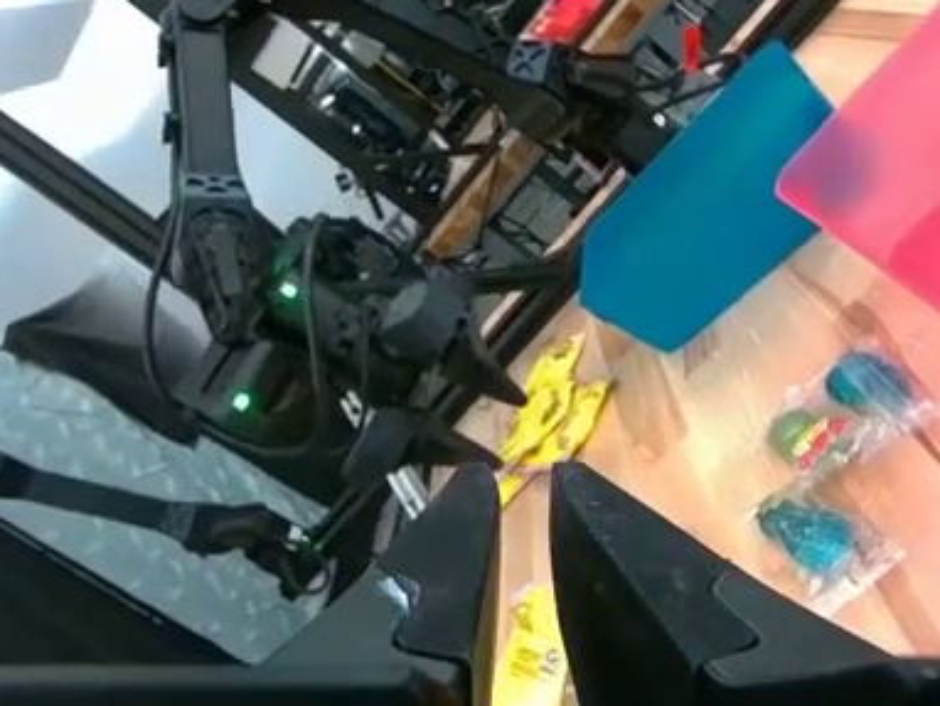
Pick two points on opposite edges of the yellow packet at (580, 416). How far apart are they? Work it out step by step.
True size ≈ 7.8 cm
Endpoints: (539, 469), (607, 382)
Apparent size = √((607 − 539)² + (469 − 382)²) = 110 px
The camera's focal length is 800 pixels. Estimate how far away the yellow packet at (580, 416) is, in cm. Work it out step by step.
Distance = focal length × true size / apparent size = 800 × 7.8 / 110 = 56.7 cm
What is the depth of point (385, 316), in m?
0.550
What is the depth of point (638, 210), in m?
0.545
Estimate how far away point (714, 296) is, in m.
0.490
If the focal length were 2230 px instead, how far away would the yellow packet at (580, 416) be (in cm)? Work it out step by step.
Distance = focal length × true size / apparent size = 2230 × 7.8 / 110 = 158.1 cm
